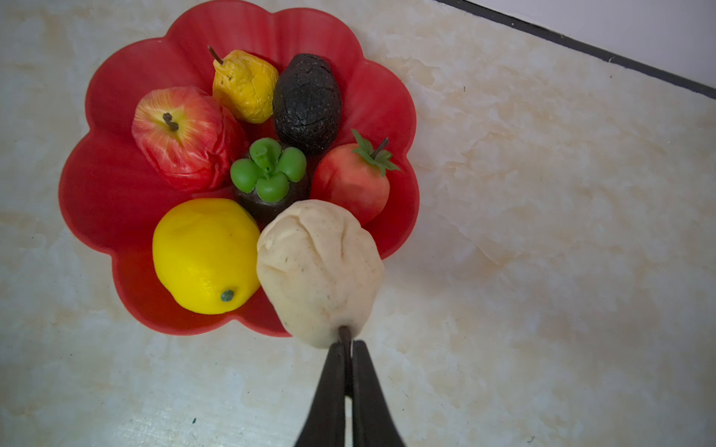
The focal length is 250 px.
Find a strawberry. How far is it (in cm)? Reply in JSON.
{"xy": [352, 181], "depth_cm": 17.3}
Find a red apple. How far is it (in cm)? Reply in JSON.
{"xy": [179, 135], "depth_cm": 16.5}
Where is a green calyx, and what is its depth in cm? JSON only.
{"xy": [269, 174], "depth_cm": 17.1}
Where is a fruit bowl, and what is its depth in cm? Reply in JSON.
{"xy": [100, 186], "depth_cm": 17.6}
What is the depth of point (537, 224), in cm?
25.0
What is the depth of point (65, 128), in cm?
22.4
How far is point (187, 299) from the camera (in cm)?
14.3
